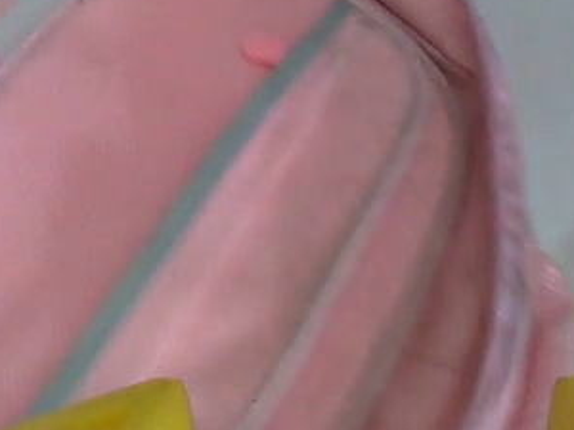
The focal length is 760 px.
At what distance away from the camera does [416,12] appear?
0.338 meters

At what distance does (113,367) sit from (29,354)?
2.7cm

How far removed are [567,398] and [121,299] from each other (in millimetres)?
205

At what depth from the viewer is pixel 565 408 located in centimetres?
8.6

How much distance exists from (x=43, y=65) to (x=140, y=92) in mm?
40

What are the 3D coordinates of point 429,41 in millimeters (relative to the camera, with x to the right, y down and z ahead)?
(67, -82, 346)

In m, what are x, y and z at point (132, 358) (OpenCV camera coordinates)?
(-0.051, 0.047, 0.263)

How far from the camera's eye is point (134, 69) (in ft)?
1.025

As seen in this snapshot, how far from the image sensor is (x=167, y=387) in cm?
9.2

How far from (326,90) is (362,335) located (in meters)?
0.107

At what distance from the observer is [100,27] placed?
0.319 meters

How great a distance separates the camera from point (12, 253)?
10.66 inches

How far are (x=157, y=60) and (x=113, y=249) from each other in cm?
8.6

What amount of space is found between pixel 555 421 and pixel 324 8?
0.277 meters

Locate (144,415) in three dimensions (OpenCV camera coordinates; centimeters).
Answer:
(-1.5, 2.1, 8.4)

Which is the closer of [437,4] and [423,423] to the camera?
[423,423]

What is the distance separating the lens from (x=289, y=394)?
0.881 ft

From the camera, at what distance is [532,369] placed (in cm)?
28.9

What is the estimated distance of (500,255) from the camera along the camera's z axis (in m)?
0.288
